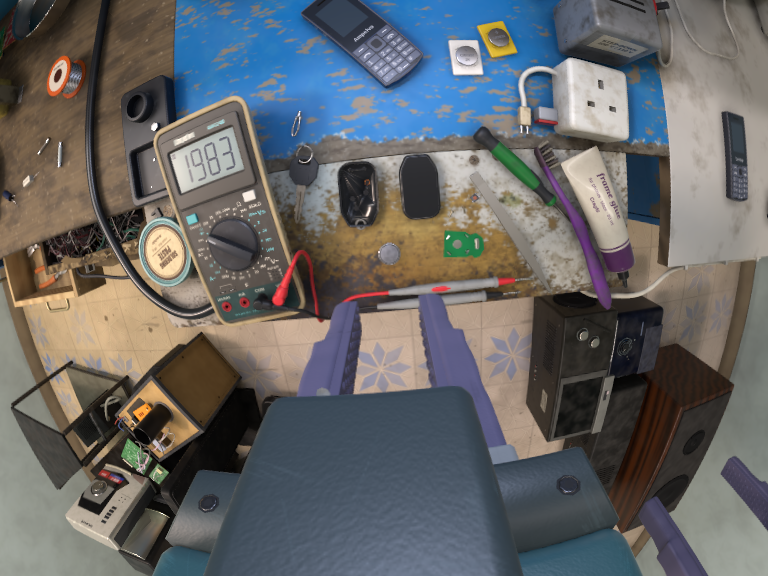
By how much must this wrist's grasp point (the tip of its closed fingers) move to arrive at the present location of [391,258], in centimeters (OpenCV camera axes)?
(0.4, -3.9, 14.0)

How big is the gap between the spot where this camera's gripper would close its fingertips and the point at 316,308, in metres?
0.166

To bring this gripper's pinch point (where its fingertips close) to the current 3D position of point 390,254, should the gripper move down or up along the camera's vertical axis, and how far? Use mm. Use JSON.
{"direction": "up", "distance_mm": 42}

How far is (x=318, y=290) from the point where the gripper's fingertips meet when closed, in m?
0.167

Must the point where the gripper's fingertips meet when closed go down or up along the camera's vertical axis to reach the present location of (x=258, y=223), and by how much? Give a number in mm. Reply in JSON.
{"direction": "up", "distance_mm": 64}

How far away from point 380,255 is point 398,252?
1.6 cm

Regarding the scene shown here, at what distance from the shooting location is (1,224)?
30.3 cm

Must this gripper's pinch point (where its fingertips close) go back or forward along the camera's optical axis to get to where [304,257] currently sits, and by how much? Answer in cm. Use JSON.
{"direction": "forward", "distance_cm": 14.4}

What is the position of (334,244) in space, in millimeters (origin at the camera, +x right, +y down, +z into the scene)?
(-45, -39, 309)

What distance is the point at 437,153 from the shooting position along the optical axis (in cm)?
28.3

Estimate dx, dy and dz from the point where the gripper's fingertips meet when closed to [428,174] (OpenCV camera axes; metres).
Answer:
(0.035, -0.109, 0.113)

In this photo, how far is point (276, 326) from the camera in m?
1.162

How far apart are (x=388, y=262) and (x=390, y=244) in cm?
1.6

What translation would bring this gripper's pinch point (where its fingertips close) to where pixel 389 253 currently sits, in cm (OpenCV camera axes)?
(0.2, -4.3, 13.9)

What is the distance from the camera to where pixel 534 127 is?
272mm

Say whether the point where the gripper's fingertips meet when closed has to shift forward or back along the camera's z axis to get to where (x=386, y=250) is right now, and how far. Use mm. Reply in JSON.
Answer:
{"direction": "forward", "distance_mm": 138}

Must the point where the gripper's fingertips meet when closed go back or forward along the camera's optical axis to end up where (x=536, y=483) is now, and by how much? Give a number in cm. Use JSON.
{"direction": "back", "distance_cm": 11.8}

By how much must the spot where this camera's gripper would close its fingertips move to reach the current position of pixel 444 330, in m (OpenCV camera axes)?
(0.020, 0.004, -0.041)

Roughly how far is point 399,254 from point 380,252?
0.017 meters

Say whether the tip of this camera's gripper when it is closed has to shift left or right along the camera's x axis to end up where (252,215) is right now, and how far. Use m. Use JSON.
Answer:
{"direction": "left", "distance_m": 0.108}
